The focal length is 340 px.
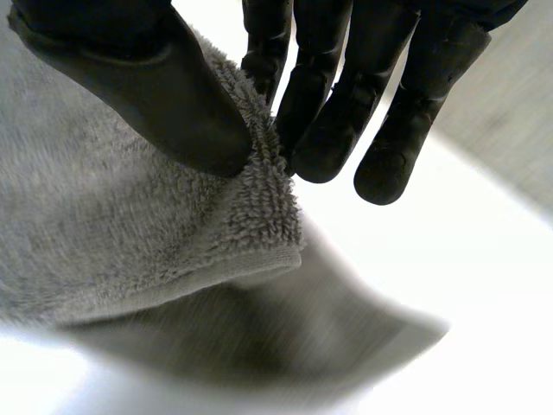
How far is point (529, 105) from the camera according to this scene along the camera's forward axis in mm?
506

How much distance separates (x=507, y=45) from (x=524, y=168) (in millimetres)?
188

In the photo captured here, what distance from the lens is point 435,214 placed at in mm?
455

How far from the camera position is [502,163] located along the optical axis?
21.66 inches

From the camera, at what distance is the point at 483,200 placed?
511 millimetres

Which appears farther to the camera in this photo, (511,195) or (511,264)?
(511,195)

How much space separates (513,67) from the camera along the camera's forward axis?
0.502m

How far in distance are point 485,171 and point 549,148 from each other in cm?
9.0

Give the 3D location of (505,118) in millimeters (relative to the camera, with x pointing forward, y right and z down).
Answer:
(528, 364, -136)

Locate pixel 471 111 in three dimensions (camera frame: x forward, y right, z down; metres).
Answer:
(0.554, 0.325, -0.152)

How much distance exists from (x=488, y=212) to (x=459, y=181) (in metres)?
0.060

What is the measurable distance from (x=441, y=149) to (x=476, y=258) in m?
0.213

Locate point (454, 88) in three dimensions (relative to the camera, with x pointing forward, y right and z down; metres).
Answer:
(0.558, 0.300, -0.192)

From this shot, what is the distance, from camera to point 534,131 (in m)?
0.512

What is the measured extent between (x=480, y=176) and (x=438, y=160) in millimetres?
83

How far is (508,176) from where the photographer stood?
1.805 ft

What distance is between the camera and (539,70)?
487 millimetres

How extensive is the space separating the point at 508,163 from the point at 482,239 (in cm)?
17.7

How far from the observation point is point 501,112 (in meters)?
0.530
